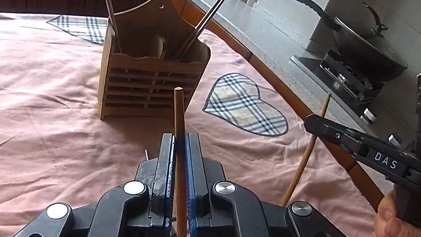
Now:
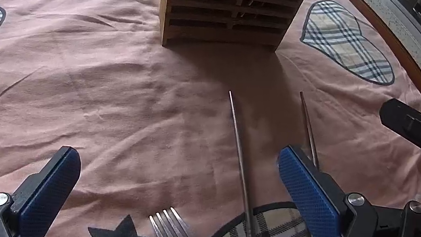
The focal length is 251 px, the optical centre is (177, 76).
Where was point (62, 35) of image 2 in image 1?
[31, 110]
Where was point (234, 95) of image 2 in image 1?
[149, 151]
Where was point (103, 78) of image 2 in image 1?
[63, 141]
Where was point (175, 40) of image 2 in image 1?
[109, 116]
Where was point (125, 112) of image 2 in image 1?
[79, 163]
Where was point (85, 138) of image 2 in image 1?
[56, 179]
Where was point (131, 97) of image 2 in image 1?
[82, 154]
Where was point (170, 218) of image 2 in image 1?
hidden
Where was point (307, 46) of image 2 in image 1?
[207, 114]
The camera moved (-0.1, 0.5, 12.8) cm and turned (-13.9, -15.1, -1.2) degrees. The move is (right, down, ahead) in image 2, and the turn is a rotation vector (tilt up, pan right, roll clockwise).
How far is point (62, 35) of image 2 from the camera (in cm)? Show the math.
In image 1: (31, 110)
Lens distortion: too large to triangulate
Depth: about 24.5 cm
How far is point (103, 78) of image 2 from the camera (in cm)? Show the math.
In image 1: (63, 141)
Lens distortion: too large to triangulate
Depth: about 21.8 cm
